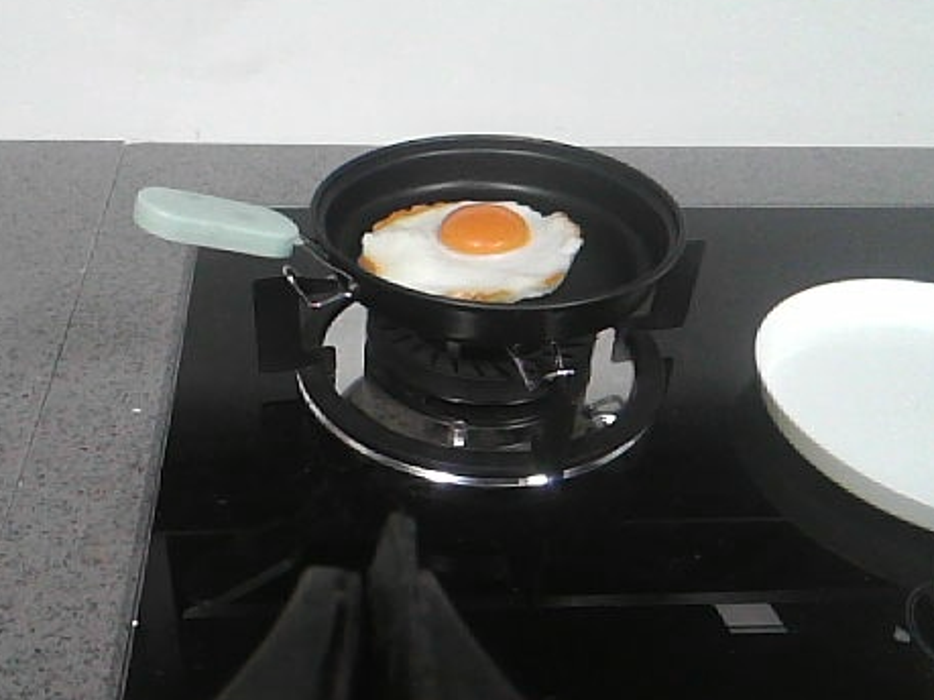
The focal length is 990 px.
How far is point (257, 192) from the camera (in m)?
0.641
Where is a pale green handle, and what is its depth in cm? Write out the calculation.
Position in the image: (176, 214)
Edges: (136, 208), (300, 238)
Apparent span = sqrt((300 - 136)**2 + (238 - 208)**2) = 167 px
Physical span ~ 6.4 cm
Distance from the camera = focal length * physical span / apparent span = 990 * 6.4 / 167 = 37.9 cm
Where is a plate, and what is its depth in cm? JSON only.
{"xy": [894, 377], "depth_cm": 48.7}
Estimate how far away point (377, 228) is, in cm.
46.2
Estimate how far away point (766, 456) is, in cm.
44.7
